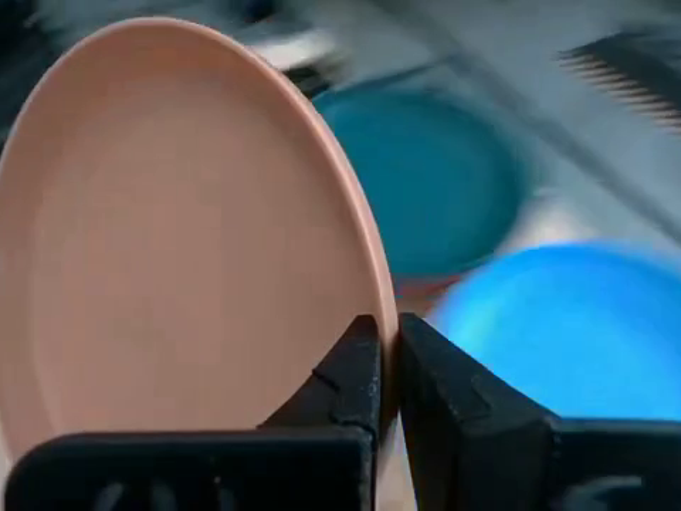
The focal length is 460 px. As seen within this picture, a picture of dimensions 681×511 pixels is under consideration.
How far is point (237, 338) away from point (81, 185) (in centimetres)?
8.6

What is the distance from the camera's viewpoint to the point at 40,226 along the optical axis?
178 mm

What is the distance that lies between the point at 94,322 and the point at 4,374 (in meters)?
0.047

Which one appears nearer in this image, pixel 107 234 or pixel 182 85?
pixel 182 85

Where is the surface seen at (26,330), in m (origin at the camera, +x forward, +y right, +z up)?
(0.183, -0.125, -0.030)

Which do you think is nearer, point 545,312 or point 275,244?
point 275,244

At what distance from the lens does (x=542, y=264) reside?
0.276 m

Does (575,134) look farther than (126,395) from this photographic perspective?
Yes

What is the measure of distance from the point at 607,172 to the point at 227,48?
1653 mm

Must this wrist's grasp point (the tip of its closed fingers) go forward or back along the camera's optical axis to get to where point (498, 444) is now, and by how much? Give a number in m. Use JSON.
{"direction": "back", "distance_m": 0.059}

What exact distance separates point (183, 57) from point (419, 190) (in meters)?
0.225

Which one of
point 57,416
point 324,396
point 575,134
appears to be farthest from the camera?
point 575,134

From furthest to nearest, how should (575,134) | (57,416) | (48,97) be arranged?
(575,134), (57,416), (48,97)

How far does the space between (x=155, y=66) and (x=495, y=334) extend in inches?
8.52

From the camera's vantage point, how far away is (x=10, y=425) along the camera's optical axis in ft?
0.574

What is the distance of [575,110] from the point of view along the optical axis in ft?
5.507

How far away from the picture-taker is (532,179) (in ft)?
1.054

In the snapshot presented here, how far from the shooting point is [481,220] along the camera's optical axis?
0.312 metres

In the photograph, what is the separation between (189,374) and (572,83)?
6.617ft

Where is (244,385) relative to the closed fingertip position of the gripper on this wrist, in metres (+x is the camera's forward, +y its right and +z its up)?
(0.027, -0.039, -0.019)

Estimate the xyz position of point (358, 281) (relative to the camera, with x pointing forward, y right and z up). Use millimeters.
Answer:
(112, 4, -6)

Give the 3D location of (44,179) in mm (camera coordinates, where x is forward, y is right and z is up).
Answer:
(171, -110, 28)

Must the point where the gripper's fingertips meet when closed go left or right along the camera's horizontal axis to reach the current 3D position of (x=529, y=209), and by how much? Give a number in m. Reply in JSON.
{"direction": "right", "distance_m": 0.116}

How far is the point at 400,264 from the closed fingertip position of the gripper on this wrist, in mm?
192

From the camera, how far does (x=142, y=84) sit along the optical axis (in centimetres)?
14.3

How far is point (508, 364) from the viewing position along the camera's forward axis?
255mm

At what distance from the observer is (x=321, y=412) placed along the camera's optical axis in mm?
63
